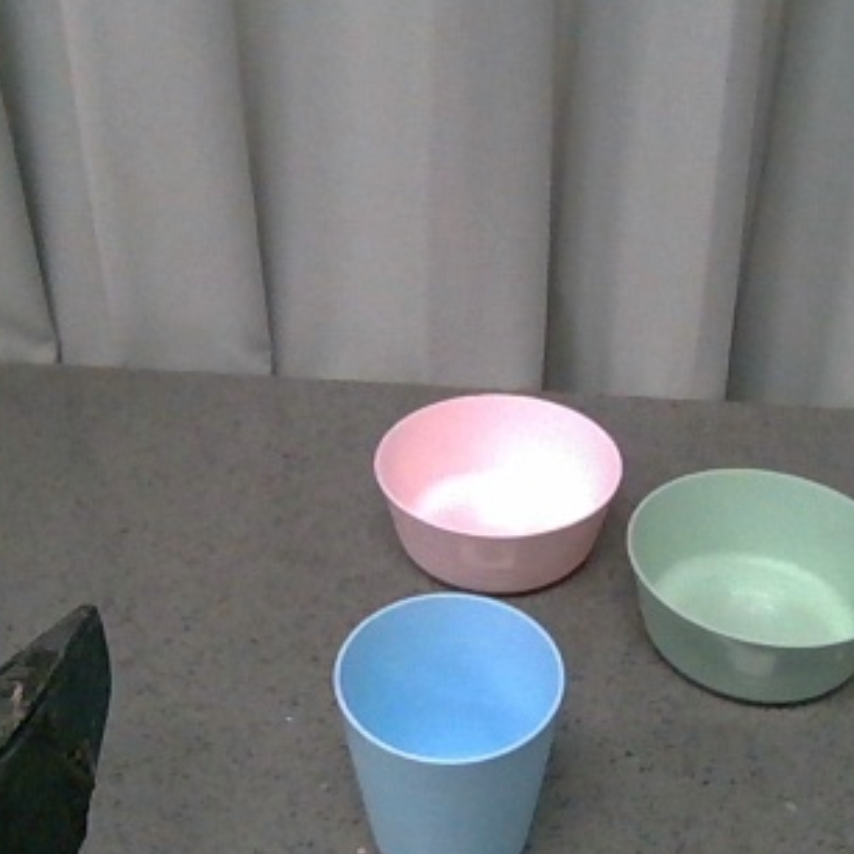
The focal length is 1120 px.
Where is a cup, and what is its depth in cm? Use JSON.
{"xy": [445, 682], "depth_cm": 41.3}
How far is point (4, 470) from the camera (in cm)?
61.3
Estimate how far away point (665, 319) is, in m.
0.664
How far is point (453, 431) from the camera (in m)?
0.584
